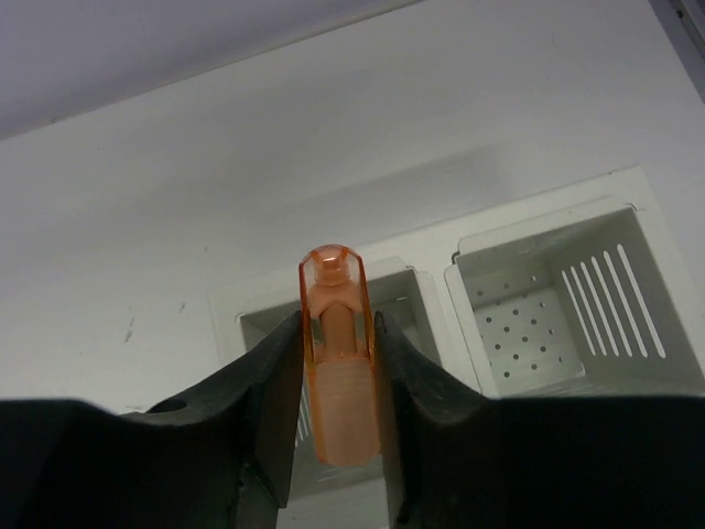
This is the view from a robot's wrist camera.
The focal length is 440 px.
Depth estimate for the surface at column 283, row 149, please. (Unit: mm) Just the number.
328
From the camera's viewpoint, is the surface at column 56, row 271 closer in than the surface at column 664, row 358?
No
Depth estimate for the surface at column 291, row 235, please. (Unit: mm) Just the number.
313
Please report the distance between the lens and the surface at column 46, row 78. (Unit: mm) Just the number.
325
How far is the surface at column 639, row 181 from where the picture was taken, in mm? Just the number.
171
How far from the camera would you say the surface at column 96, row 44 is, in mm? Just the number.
312
